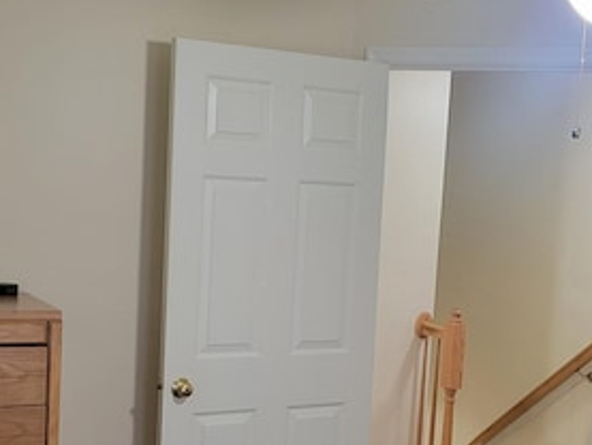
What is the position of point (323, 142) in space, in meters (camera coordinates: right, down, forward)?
(0.09, -0.26, 3.15)

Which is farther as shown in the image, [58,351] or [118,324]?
[118,324]

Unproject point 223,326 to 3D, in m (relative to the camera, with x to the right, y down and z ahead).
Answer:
(-0.23, 0.33, 3.02)

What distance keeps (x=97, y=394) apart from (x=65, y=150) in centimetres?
77

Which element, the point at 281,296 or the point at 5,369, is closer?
the point at 5,369

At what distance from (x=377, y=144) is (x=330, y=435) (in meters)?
1.01

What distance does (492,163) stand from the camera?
5.19 metres

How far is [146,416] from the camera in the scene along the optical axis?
10.1ft

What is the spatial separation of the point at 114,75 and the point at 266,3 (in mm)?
581

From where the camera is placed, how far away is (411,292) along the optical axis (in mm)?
4799

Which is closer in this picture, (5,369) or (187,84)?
(5,369)

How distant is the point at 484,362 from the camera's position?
5.20m

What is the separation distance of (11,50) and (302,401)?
4.71ft

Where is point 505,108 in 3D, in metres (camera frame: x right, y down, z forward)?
(1.14, -0.61, 5.19)

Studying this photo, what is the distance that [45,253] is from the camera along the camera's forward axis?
2.91m

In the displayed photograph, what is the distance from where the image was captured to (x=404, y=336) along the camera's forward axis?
4.77 metres

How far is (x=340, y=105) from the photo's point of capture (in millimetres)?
3177

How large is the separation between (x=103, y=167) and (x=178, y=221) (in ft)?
0.98

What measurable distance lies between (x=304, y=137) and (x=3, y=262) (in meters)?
1.02

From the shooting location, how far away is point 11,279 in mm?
2861

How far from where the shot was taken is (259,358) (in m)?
3.08
